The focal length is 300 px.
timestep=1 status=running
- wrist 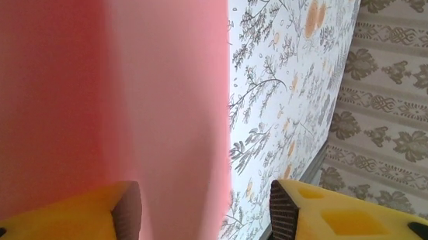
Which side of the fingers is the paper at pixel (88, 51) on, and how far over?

3.6cm to the left

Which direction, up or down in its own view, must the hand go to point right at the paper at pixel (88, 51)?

Up

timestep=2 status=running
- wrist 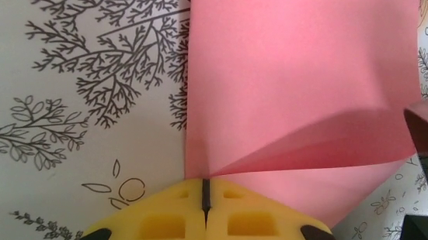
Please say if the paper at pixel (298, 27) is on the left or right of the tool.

Right

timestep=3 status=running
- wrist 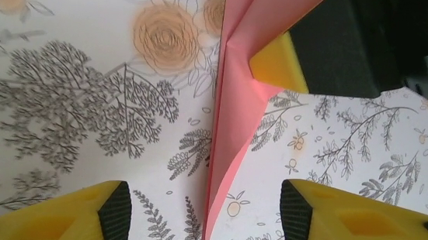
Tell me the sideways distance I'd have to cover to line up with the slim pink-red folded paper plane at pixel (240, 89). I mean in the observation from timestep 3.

2.2cm to the right

